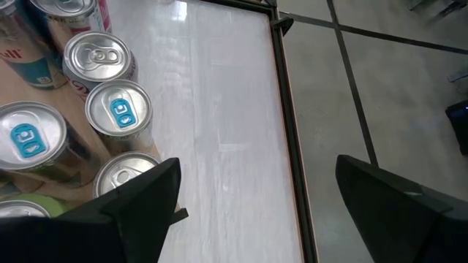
### The silver Diet Coke can at (72, 17) fixed: must the gripper move left to align with it? Yes or no?
yes

### For the gripper to distance itself from the blue-and-silver can at (28, 55), does it need to move left or right?
right

